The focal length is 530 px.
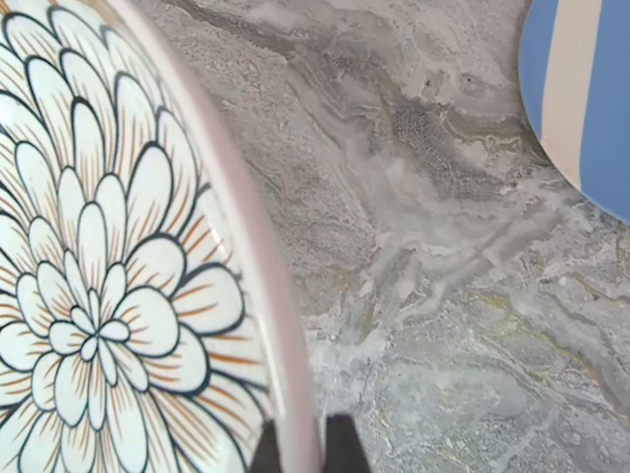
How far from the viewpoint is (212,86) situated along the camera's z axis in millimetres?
364

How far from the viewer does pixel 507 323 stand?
354 millimetres

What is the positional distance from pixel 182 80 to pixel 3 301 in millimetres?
120

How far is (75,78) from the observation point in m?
0.140

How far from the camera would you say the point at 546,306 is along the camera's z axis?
0.354m

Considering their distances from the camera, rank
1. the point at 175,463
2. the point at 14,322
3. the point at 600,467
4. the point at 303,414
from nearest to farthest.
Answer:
the point at 303,414
the point at 175,463
the point at 14,322
the point at 600,467

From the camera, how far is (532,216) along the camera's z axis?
0.356 m

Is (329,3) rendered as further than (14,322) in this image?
Yes

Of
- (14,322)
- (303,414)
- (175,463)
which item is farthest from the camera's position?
(14,322)

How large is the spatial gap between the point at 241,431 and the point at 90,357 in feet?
0.205

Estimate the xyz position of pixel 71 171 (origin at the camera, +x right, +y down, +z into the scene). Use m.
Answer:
(-0.072, -0.019, 0.153)

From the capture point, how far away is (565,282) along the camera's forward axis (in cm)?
35.5

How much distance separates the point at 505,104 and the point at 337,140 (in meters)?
0.117

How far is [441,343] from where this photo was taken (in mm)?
355

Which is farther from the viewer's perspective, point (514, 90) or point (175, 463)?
point (514, 90)

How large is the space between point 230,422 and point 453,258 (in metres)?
0.255

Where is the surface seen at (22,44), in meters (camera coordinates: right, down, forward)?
(-0.084, -0.052, 0.143)

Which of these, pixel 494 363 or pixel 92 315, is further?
pixel 494 363

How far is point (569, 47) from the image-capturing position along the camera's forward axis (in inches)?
13.98

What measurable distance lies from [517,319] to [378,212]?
0.107 meters

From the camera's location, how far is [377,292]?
35.7 centimetres

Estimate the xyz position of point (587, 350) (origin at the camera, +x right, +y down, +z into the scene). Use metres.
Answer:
(0.171, 0.064, 0.353)

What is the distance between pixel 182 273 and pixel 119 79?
0.049 m
